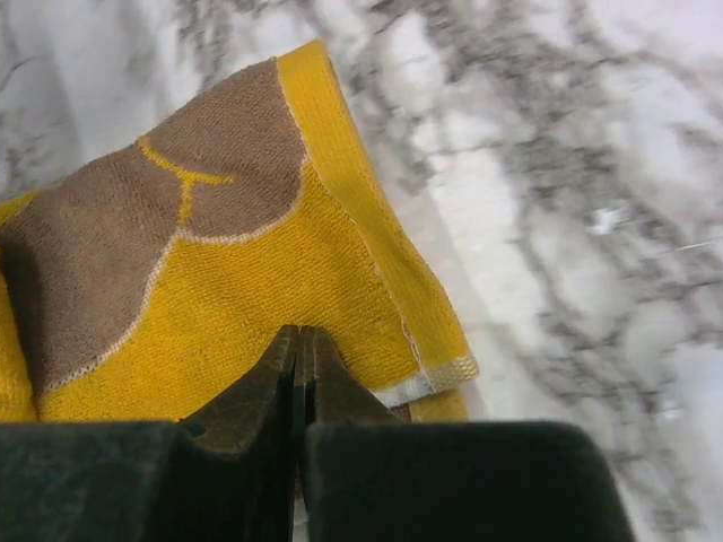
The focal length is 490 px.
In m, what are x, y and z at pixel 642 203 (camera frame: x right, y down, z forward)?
(0.083, -0.020, 0.150)

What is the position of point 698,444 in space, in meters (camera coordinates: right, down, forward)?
(0.089, 0.046, 0.135)

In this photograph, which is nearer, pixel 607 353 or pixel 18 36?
pixel 607 353

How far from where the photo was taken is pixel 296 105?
0.14 meters

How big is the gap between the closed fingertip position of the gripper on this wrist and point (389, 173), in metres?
0.06

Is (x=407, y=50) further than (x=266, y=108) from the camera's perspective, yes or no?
Yes

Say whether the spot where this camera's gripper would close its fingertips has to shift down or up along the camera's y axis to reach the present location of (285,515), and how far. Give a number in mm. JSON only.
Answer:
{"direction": "down", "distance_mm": 24}

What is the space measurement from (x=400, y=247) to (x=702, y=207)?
0.292 feet

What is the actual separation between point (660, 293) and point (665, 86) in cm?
6.5

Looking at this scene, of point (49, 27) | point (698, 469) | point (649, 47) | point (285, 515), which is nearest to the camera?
point (285, 515)

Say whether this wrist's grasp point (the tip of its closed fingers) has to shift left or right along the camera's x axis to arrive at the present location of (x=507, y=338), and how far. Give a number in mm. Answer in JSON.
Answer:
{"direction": "right", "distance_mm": 61}

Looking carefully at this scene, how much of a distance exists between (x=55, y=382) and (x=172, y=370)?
4.4 cm

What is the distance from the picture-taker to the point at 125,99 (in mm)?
193

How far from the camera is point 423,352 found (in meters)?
0.13

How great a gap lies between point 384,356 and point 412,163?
6.7 centimetres

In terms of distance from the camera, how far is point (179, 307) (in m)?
0.15

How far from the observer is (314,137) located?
14.5cm

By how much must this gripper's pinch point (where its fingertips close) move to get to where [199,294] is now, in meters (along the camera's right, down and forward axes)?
(-0.033, -0.012, 0.002)

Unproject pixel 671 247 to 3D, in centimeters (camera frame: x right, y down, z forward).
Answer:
(8.9, -0.7, 14.6)

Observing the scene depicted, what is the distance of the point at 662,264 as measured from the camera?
0.15 m

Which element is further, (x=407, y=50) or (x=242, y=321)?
(x=407, y=50)

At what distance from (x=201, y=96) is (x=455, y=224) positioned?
9.1 cm

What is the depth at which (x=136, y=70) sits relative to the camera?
19.5 centimetres

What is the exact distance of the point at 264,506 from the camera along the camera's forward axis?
2.38 inches

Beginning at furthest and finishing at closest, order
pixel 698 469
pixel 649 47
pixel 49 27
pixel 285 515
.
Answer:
pixel 49 27
pixel 649 47
pixel 698 469
pixel 285 515

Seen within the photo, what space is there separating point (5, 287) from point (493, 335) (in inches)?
6.11

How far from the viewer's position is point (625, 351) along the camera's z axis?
0.467ft
